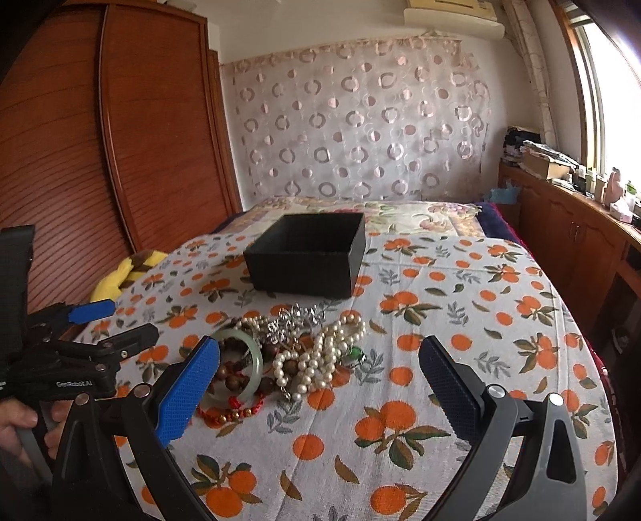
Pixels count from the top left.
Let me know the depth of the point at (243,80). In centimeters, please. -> Somewhere near 172.8 cm.
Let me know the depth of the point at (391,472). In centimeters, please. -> Somewhere near 11.3 cm.
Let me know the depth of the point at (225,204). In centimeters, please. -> Somewhere near 137.5 cm.
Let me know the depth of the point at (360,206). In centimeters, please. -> Somewhere near 135.2 cm.
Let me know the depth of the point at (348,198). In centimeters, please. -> Somewhere near 216.6 cm.
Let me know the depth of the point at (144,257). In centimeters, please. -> Somewhere near 58.0 cm.
